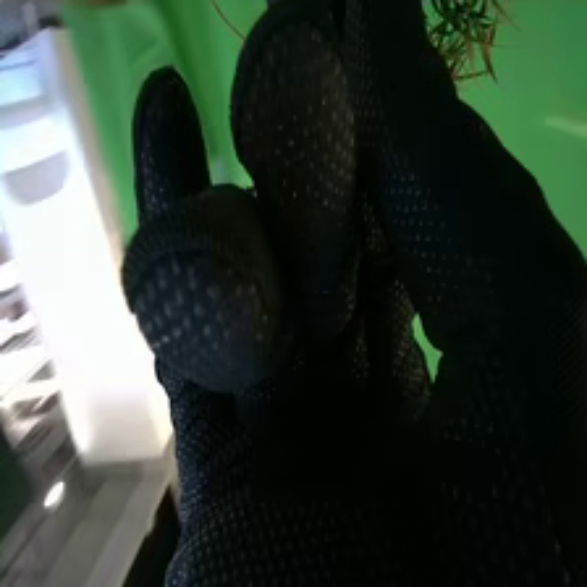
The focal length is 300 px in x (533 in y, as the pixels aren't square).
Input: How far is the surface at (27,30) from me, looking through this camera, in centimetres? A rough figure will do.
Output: Looks like 232 cm.
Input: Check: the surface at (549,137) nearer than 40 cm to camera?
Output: no
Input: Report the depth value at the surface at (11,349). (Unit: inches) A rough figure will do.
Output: That's 163 in.
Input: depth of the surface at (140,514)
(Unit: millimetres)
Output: Close to 3074 mm.
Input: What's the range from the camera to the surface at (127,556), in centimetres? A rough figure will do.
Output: I'd estimate 284 cm.
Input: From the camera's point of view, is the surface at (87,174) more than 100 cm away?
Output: yes
